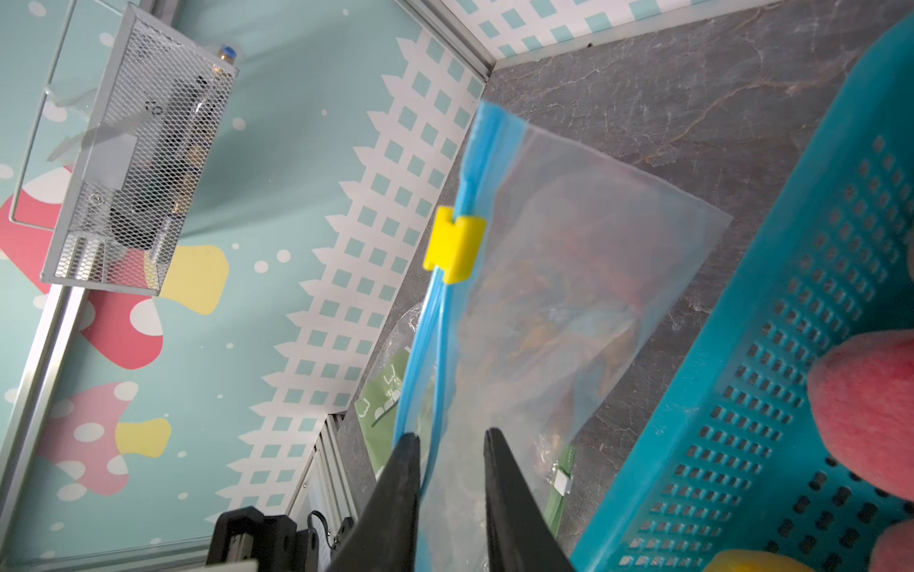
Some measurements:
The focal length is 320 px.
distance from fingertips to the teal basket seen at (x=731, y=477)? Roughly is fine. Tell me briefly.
Looks like 18cm.

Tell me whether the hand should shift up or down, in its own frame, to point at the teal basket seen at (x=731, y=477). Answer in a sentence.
Move down.

